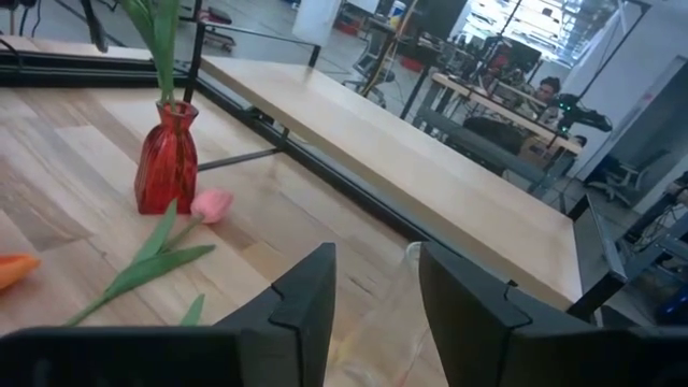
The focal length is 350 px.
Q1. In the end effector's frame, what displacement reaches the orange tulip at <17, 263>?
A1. 23.8 cm to the left, 7.3 cm down and 11.1 cm forward

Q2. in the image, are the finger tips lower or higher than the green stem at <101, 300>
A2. higher

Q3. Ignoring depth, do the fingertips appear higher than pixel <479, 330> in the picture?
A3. yes

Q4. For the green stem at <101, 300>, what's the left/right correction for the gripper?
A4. 19.2 cm to the left

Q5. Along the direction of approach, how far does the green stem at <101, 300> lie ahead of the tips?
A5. 11.6 cm

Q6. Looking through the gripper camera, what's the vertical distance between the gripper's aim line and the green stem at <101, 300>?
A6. 10.8 cm down

